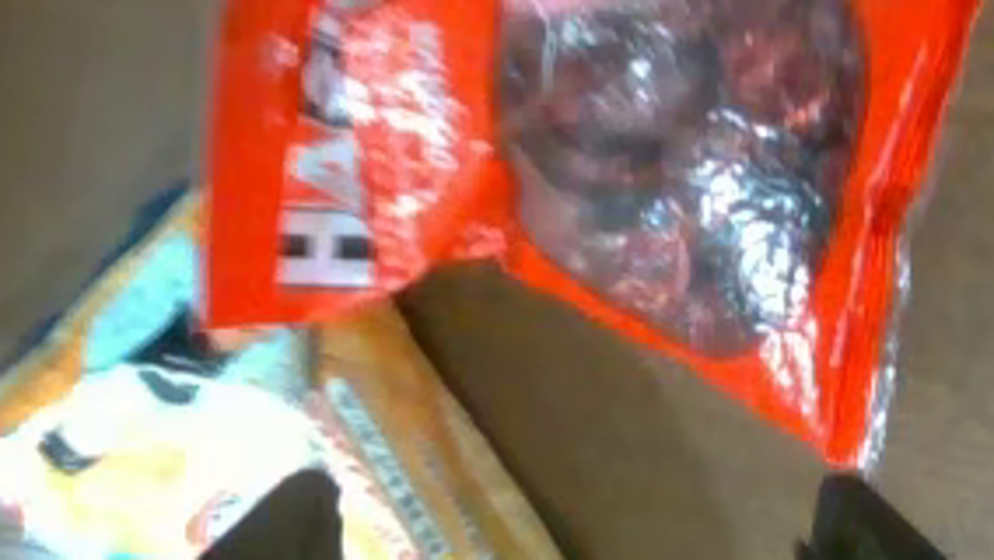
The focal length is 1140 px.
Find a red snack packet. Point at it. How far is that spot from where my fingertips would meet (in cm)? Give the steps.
Where the fingertips would meet: at (564, 531), depth ≈ 9.5 cm
Red snack packet: at (635, 120), depth ≈ 21.7 cm
Ahead = object depth − fingertip depth = 21.7 − 9.5 = 12.2 cm
Right of the fingertips ≈ 1.3 cm
Down from the fingertips ≈ -3.4 cm
Total distance = √(ahead² + right² + down²) = √(12.2² + 1.3² + (-3.4)²) = 12.7 cm
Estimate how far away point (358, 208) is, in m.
0.238
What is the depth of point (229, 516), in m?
0.267
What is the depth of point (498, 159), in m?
0.230
